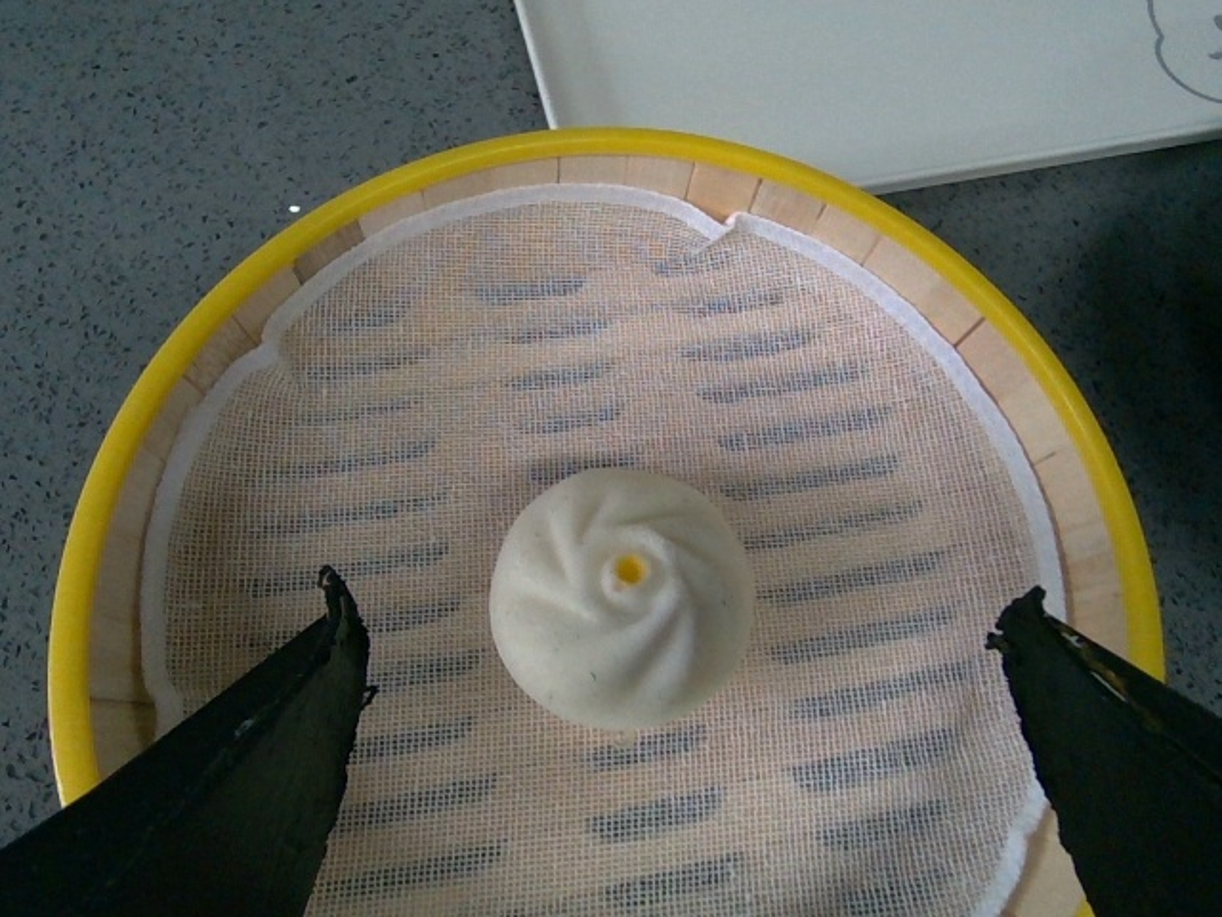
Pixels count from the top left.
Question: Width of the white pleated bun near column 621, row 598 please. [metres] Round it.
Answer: 0.05 m

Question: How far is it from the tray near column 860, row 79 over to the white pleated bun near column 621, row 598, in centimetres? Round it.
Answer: 24 cm

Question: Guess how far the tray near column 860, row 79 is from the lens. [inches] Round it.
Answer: 11 in

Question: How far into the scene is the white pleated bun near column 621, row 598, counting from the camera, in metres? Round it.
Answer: 0.14 m

